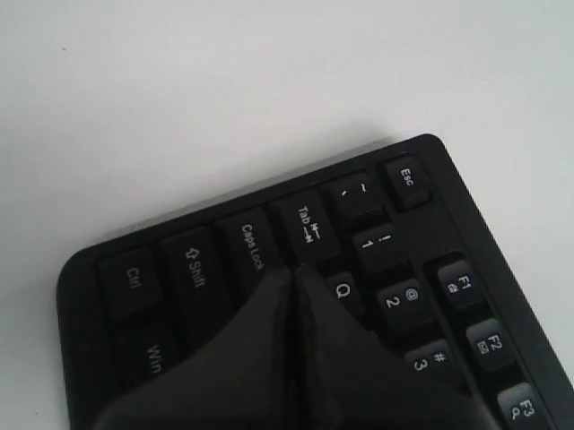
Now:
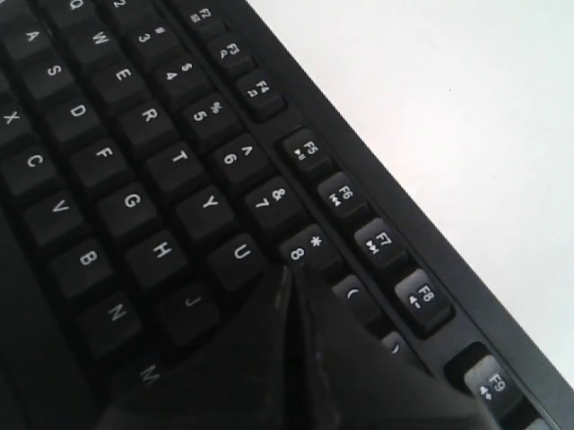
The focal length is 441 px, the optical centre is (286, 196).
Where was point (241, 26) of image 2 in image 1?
[533, 365]
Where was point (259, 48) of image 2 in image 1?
[553, 405]
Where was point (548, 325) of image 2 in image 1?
out of view
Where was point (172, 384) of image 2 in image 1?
on the gripper
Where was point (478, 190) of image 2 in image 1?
out of view
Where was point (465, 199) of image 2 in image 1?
out of view
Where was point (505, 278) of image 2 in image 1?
out of view
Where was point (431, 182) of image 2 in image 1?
out of view
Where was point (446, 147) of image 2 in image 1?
out of view
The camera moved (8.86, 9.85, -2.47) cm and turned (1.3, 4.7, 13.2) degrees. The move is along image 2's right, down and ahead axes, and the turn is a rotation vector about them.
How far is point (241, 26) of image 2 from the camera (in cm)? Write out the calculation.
In image 1: (533, 365)
Lens distortion: small
Corrected for the turn = (533, 365) rotated by (-1.3, -4.7, -13.2) degrees = (521, 314)
Shift in y = 314 - 26 = 288 px
Pixels from centre = 314 - 196 = 118 px
Depth = (focal length * move down - pixels from centre * move ahead) / shift = (441 * 9.85 - 118 * (-2.47)) / 288 = (4343.85 - (-291.46)) / 288 = 4635.31 / 288 = 16.1 cm
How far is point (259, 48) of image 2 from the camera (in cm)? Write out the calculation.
In image 1: (553, 405)
Lens distortion: small
Corrected for the turn = (553, 405) rotated by (-1.3, -4.7, -13.2) degrees = (548, 347)
Shift in y = 347 - 48 = 299 px
Pixels from centre = 347 - 196 = 151 px
Depth = (focal length * move down - pixels from centre * move ahead) / shift = (441 * 9.85 - 151 * (-2.47)) / 299 = (4343.85 - (-372.97)) / 299 = 4716.82 / 299 = 15.8 cm
